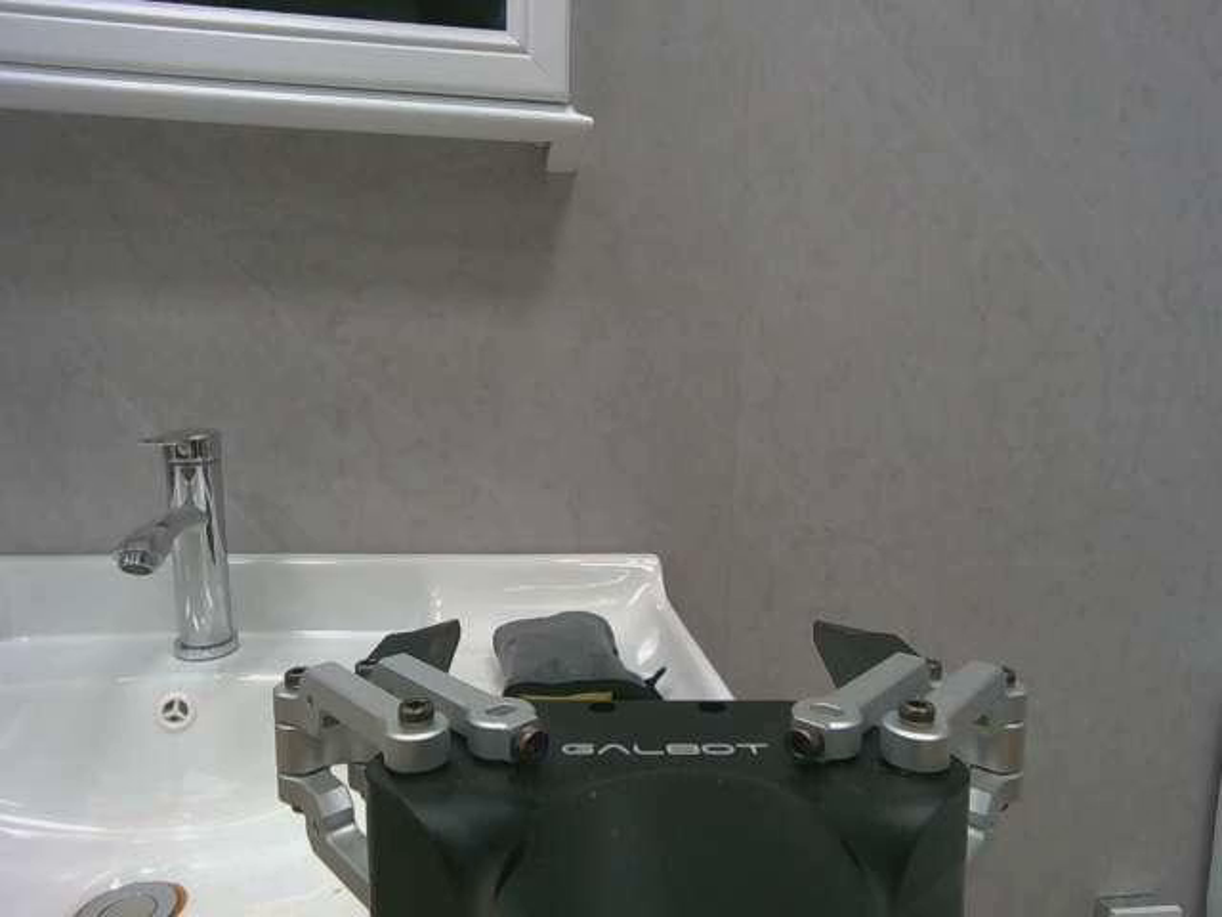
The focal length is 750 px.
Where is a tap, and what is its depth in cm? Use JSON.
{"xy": [188, 533], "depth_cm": 60.0}
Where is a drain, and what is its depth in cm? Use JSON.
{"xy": [176, 711], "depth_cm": 57.7}
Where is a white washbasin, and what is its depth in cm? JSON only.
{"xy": [121, 793], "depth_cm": 56.7}
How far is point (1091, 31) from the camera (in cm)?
74.0
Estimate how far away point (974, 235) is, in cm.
75.0
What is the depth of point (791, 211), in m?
0.72
